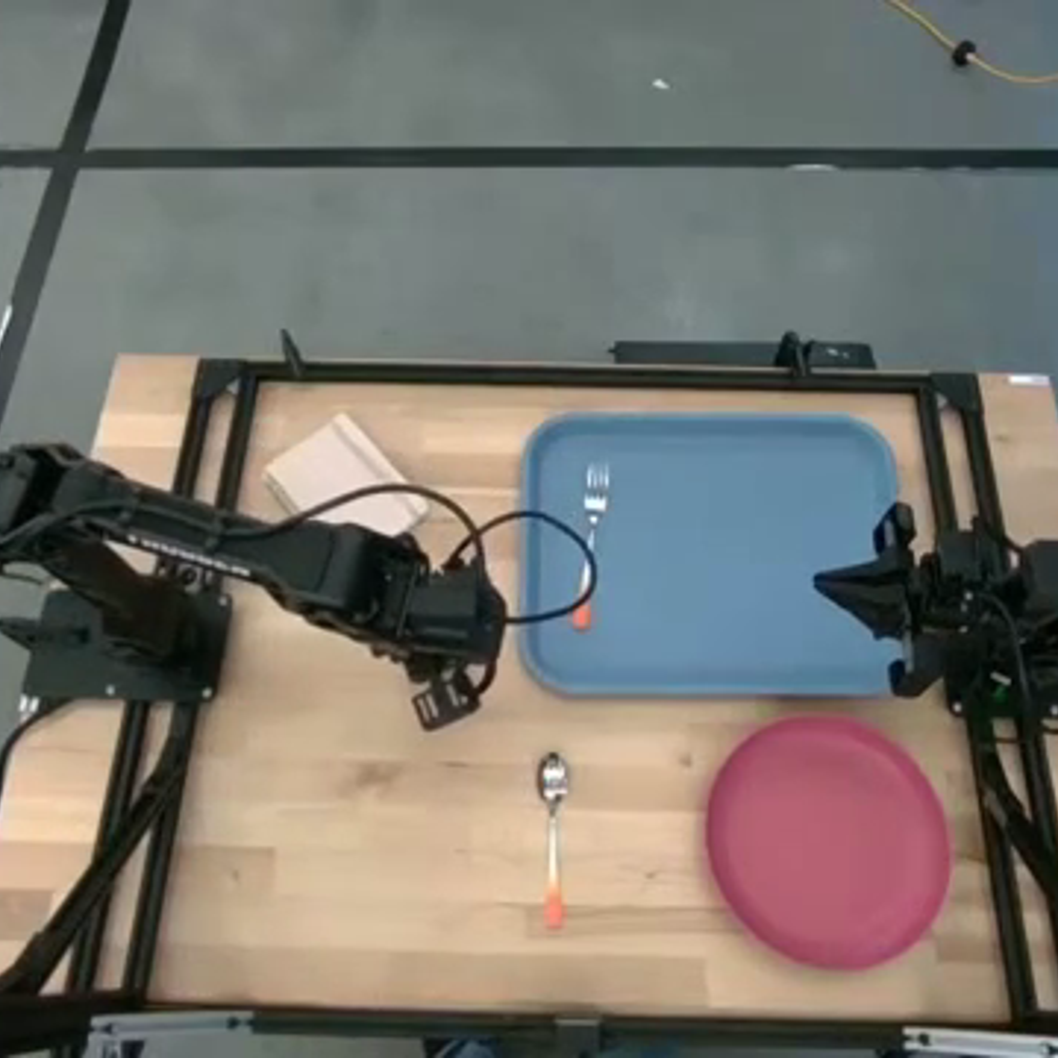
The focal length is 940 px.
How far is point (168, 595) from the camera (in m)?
0.910
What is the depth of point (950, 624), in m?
0.850
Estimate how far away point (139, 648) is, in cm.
91.5
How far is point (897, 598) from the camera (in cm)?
83.2
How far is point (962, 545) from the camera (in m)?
0.806
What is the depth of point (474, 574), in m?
0.837
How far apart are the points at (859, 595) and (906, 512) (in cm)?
10.3
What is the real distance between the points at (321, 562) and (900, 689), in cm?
50.4
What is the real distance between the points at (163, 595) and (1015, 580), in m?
0.791
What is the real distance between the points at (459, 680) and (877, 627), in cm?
38.6
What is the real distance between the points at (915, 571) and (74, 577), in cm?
74.0
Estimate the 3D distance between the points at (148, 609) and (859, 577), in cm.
67.1
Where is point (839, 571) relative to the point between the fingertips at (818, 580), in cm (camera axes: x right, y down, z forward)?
1.9, -0.8, 0.0
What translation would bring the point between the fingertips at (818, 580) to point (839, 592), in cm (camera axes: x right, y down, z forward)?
1.6, 1.0, -1.0
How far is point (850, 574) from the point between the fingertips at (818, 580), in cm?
3.0
